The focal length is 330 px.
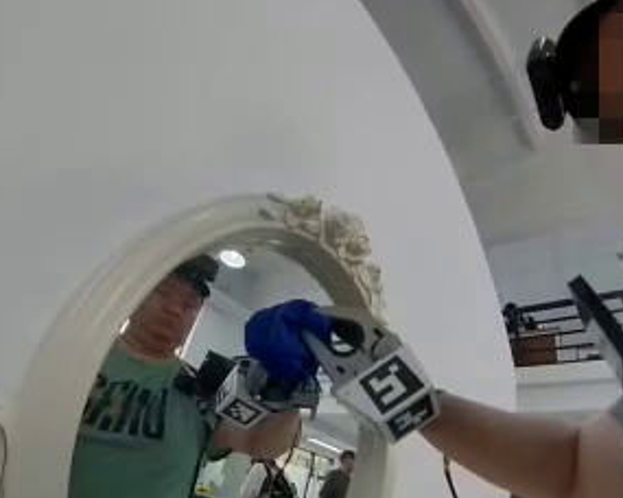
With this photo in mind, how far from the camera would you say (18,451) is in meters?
0.152

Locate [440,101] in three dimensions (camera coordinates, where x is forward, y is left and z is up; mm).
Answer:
(4644, -1802, 2116)

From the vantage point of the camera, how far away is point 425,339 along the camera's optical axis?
728 mm

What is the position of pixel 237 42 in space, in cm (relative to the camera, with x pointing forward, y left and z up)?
(56.1, 11.9, 37.0)

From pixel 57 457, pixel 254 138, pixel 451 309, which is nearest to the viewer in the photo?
pixel 57 457

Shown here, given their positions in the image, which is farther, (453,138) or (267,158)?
(453,138)

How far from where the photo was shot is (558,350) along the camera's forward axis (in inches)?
135.26

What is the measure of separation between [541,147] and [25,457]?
5.881 meters

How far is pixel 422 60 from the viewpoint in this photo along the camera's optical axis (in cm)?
432.8

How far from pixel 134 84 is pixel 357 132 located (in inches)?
20.58

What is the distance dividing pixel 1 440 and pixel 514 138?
5759mm

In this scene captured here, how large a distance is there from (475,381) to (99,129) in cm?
116.5

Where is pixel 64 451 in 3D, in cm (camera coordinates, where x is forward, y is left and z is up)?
(17.7, 18.9, -14.5)

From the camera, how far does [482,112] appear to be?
4.574 metres

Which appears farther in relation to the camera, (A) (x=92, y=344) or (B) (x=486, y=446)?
(B) (x=486, y=446)

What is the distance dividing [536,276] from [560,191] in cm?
136.9

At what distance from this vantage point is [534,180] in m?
4.730

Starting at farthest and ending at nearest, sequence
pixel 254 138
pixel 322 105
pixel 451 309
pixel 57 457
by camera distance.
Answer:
pixel 451 309, pixel 322 105, pixel 254 138, pixel 57 457

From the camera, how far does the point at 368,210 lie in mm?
688

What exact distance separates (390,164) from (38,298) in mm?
822

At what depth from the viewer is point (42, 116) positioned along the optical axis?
10.99 inches

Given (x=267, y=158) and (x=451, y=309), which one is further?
(x=451, y=309)

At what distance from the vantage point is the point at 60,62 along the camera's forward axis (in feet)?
1.025
